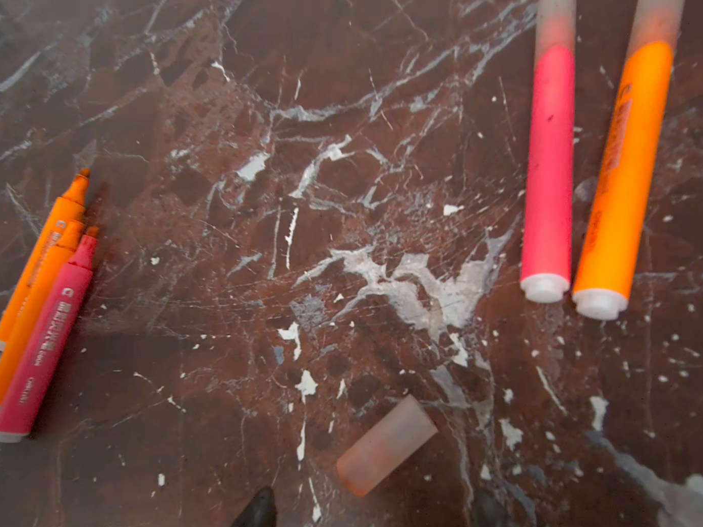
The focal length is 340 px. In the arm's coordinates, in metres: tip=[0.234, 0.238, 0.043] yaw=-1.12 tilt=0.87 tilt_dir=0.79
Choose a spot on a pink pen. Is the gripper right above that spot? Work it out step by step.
Pink pen: at (545, 270)
Spot straight below the gripper: (399, 486)
Offset right in the image ≈ 0.057 m
Offset up in the image ≈ 0.066 m
Image right, in the arm's axes = (cos(yaw), sin(yaw)) = (cos(-1.12), sin(-1.12)) = (0.436, -0.900)
Image up, in the arm's axes = (-sin(yaw), cos(yaw)) = (0.900, 0.436)
Move = offset right * image right + offset up * image up = 0.057 * (0.436, -0.900) + 0.066 * (0.900, 0.436) = (0.084, -0.023) m
Target = tip + move = (0.234, 0.238) + (0.084, -0.023) = (0.318, 0.215) m
Distance to move = sqrt(0.084^2 + (-0.023)^2) = 0.087 m
Lined up (within 0.02 m)? 0.087 >= 0.02, so no
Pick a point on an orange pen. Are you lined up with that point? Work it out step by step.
Orange pen: at (606, 268)
Spot straight below the gripper: (399, 486)
Offset right in the image ≈ 0.075 m
Offset up in the image ≈ 0.064 m
Image right, in the arm's axes = (cos(yaw), sin(yaw)) = (cos(-1.12), sin(-1.12)) = (0.436, -0.900)
Image up, in the arm's axes = (-sin(yaw), cos(yaw)) = (0.900, 0.436)
Move = offset right * image right + offset up * image up = 0.075 * (0.436, -0.900) + 0.064 * (0.900, 0.436) = (0.090, -0.040) m
Target = tip + move = (0.234, 0.238) + (0.090, -0.040) = (0.324, 0.198) m
Distance to move = sqrt(0.090^2 + (-0.040)^2) = 0.098 m
Lined up (within 0.02 m)? 0.098 >= 0.02, so no
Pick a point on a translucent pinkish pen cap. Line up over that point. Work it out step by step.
Translucent pinkish pen cap: at (403, 431)
Spot straight below the gripper: (399, 486)
Offset right in the image ≈ 0.004 m
Offset up in the image ≈ 0.018 m
Image right, in the arm's axes = (cos(yaw), sin(yaw)) = (cos(-1.12), sin(-1.12)) = (0.436, -0.900)
Image up, in the arm's axes = (-sin(yaw), cos(yaw)) = (0.900, 0.436)
Move = offset right * image right + offset up * image up = 0.004 * (0.436, -0.900) + 0.018 * (0.900, 0.436) = (0.018, 0.004) m
Target = tip + move = (0.234, 0.238) + (0.018, 0.004) = (0.252, 0.242) m
Distance to move = sqrt(0.018^2 + 0.004^2) = 0.018 m
Already lined up (within 0.02 m)? 0.018 < 0.02, so yes
